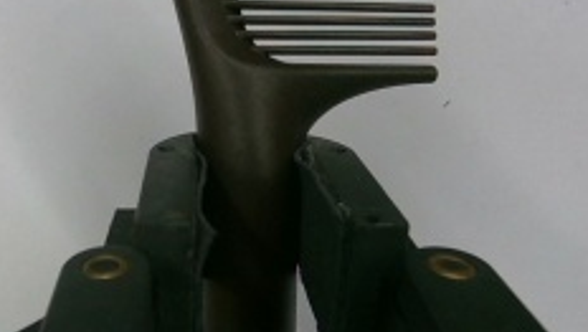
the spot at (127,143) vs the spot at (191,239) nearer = the spot at (191,239)
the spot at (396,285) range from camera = 2.9 inches
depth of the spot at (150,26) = 7.4 inches
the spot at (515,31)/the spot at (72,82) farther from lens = the spot at (515,31)
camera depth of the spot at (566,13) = 8.7 inches
